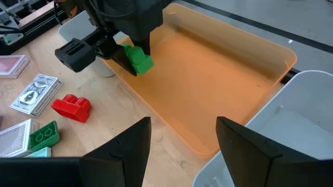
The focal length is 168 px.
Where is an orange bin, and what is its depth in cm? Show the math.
Location: (218, 78)
Edge pixels: (154, 111), (236, 28)
Size in pixels = sqrt((236 - 154)^2 + (111 - 28)^2) = 117 px
True size: about 18.7 cm
Distance from the camera = focal length * true size / size in pixels = 168 * 18.7 / 117 = 26.9 cm
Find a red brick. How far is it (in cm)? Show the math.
Location: (72, 107)
Edge pixels: (67, 117), (74, 95)
Size in pixels = sqrt((74 - 67)^2 + (117 - 95)^2) = 23 px
True size: about 4.3 cm
Distance from the camera = focal length * true size / size in pixels = 168 * 4.3 / 23 = 31.4 cm
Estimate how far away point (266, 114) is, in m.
0.20
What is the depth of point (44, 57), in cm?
44.7
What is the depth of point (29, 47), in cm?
49.0
